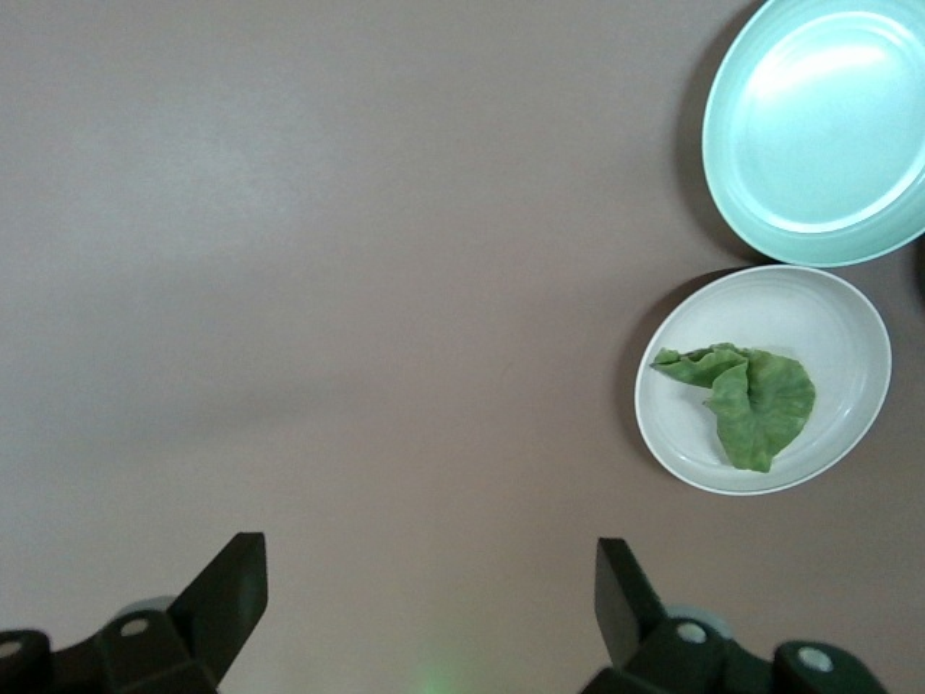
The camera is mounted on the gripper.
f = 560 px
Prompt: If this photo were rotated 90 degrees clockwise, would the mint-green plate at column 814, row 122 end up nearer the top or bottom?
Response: bottom

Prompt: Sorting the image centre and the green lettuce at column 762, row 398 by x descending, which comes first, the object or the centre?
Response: the object

